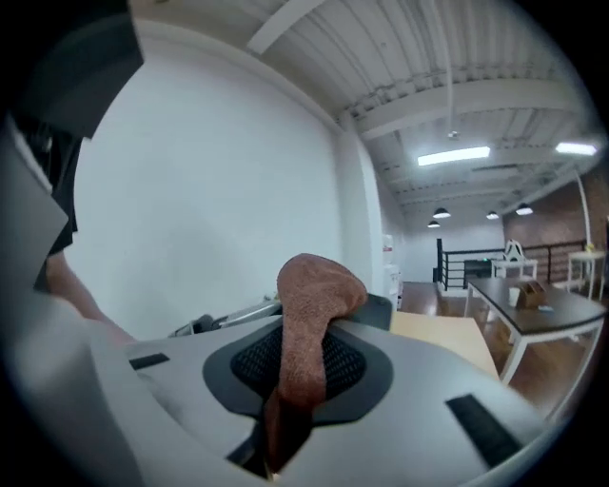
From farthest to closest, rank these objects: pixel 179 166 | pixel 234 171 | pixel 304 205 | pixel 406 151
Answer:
pixel 406 151 → pixel 304 205 → pixel 234 171 → pixel 179 166

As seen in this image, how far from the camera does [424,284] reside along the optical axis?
10.754 feet

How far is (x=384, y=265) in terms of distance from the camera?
1.85 meters

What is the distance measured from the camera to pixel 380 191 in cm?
291.4

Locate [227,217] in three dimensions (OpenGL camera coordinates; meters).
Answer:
(-0.360, 0.121, -0.628)

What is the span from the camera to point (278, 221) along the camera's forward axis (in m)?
0.85

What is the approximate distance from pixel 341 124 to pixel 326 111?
12.89 inches

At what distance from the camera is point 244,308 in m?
0.64

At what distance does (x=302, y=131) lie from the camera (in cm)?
108.9

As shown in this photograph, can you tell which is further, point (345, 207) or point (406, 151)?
point (406, 151)

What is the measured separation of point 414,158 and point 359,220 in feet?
8.55

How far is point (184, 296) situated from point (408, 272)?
613.9cm

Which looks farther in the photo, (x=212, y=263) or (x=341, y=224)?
(x=341, y=224)

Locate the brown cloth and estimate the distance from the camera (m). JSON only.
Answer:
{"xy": [323, 286], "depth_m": 0.097}

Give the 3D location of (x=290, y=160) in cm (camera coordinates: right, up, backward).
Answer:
(-9.6, 60.8, -96.4)

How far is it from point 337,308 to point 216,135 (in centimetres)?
91.5

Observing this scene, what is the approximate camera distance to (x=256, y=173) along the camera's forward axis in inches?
29.77

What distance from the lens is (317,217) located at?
1.14 metres
